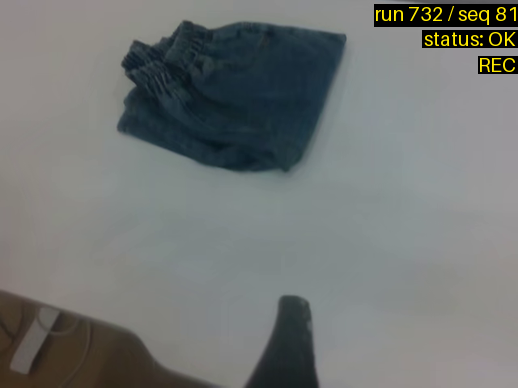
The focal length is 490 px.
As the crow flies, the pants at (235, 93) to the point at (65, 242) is 0.275 m.
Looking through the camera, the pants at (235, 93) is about 0.630 m away.
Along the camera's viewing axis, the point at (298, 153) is 0.577 m out.
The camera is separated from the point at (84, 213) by 0.599 m.
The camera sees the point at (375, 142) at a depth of 0.599 m.
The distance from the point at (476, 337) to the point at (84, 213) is 0.449 m.
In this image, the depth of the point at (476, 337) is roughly 0.471 m.
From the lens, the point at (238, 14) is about 0.751 m away.
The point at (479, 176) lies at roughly 0.559 m from the camera.
